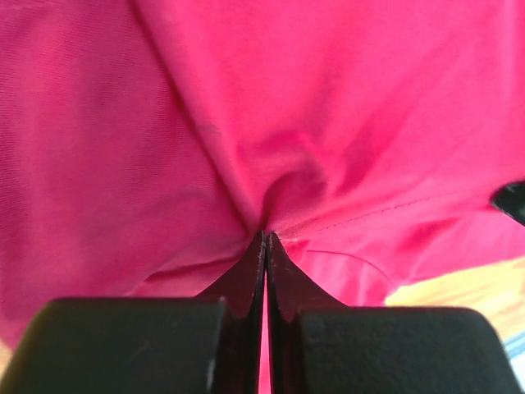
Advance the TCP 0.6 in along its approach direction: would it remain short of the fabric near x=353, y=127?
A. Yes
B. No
A.
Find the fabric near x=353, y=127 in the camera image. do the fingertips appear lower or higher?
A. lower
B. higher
A.
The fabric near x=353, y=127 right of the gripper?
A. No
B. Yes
B.
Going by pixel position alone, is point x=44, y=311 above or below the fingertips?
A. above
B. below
B.
